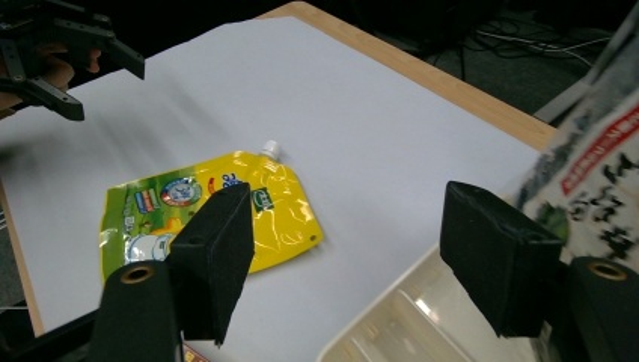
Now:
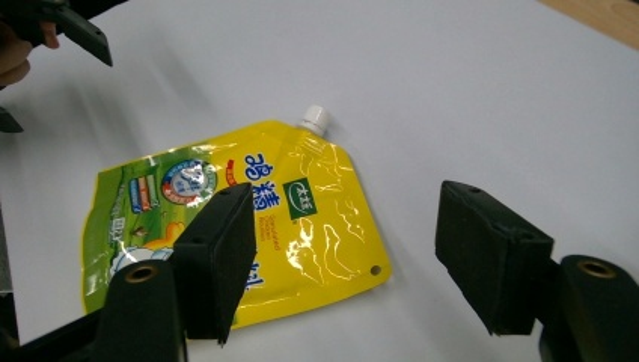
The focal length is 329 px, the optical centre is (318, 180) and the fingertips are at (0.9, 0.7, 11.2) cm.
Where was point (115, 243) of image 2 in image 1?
[128, 232]
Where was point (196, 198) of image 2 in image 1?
[187, 202]
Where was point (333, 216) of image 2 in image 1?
[284, 209]
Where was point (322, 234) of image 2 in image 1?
[276, 220]
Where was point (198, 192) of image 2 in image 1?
[188, 199]
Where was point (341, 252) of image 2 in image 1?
[289, 230]
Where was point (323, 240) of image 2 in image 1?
[277, 224]
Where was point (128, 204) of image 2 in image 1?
[136, 208]
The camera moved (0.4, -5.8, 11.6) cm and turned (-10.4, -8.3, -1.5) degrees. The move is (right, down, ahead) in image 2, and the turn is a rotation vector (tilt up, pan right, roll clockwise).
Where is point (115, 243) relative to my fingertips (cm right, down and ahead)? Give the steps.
Match in image 1: (128, 232)
Lens distortion: small
With the camera's turn undone = (128, 232) rotated by (10.4, 8.3, 1.5) degrees = (188, 166)
Shift in y = 166 - 243 = -77 px
Pixels from centre = 166 - 180 = -14 px
Depth = (focal length * move down - pixels from centre * move ahead) / shift = (329 * (-5.8) - (-14) * 11.6) / (-77) = (-1908.2 - (-162.4)) / (-77) = -1745.8 / (-77) = 22.7 cm
Right of the camera: about -14.2 cm
Down from the camera: about 4.4 cm
Offset = (right, down, depth) - fingertips = (-14.2, 4.4, 22.7) - (0.9, 0.7, 11.2) = (-15.1, 3.7, 11.5) cm
Between the fingers? no
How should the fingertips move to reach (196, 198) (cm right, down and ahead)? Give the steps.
Match in image 1: (187, 202)
Lens distortion: small
With the camera's turn undone = (187, 202) rotated by (10.4, 8.3, 1.5) degrees = (239, 140)
Shift in y = 140 - 198 = -58 px
Pixels from centre = 140 - 180 = -40 px
Depth = (focal length * move down - pixels from centre * move ahead) / shift = (329 * (-5.8) - (-40) * 11.6) / (-58) = (-1908.2 - (-464)) / (-58) = -1444.2 / (-58) = 24.9 cm
Right of the camera = (x - centre x) * depth / focal length = (196 - 318) * 24.9 / 329 = -9.2 cm
Down from the camera = (y - centre y) * depth / focal length = (198 - 180) * 24.9 / 329 = 1.4 cm
Offset = (right, down, depth) - fingertips = (-9.2, 1.4, 24.9) - (0.9, 0.7, 11.2) = (-10.1, 0.7, 13.7) cm
Between the fingers? no
